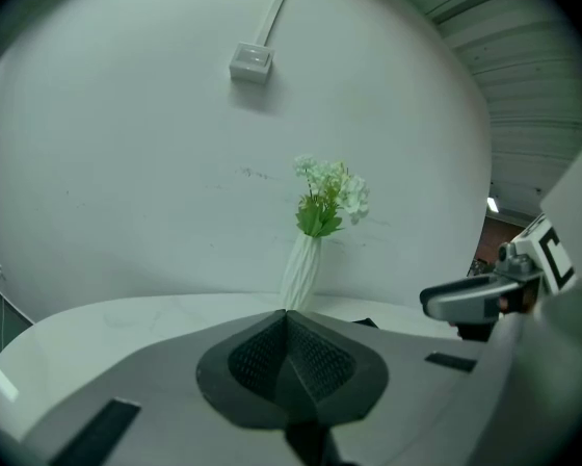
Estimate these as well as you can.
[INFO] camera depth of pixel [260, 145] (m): 0.33
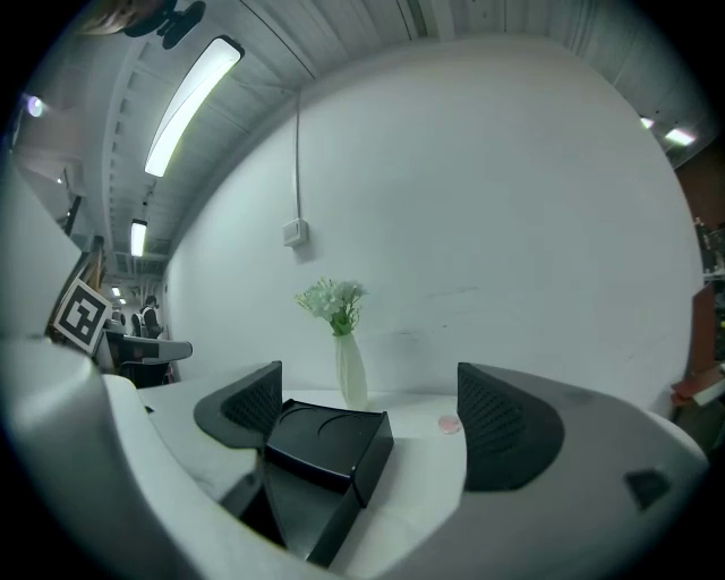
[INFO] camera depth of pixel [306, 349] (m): 0.60
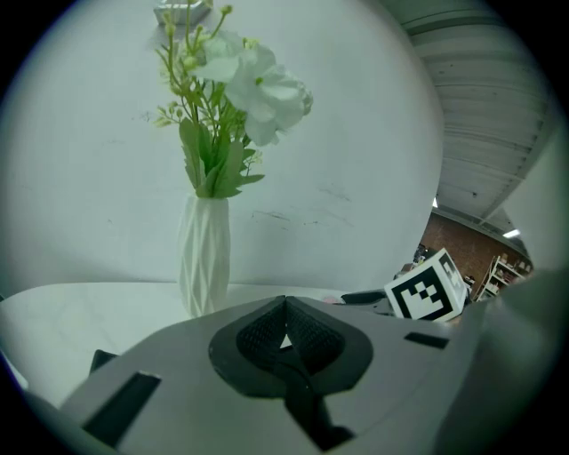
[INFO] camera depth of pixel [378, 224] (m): 0.48
